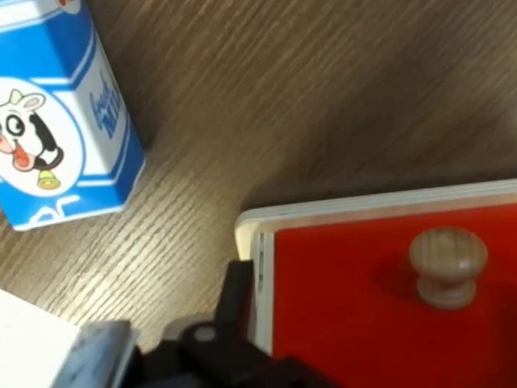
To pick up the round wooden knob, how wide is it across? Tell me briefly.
Close to 0.9 inches.
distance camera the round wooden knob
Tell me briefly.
The camera is 6.4 inches from the round wooden knob.
